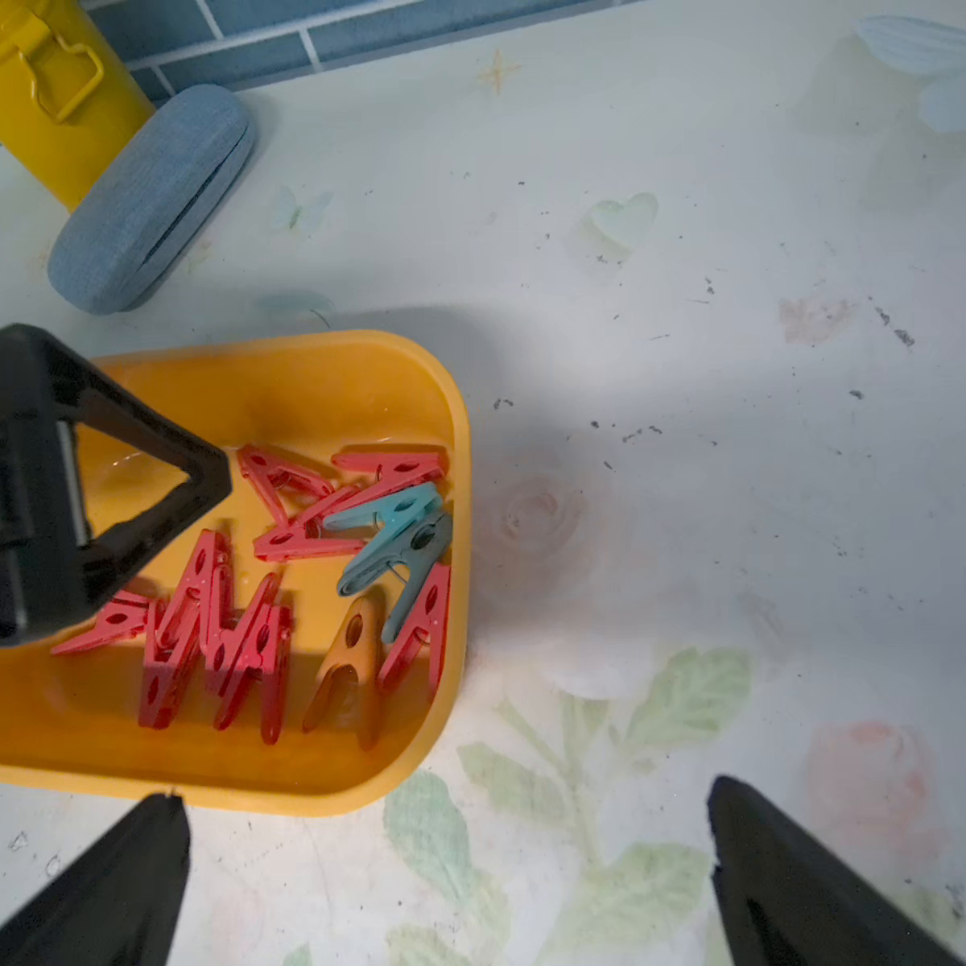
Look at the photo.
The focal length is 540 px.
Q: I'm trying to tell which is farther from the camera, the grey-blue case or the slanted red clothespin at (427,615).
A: It's the grey-blue case.
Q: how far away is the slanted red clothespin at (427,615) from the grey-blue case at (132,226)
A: Roughly 11.2 inches.
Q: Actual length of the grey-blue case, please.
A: I'd guess 6.2 inches.
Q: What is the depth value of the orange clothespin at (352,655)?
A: 9.3 inches or so.
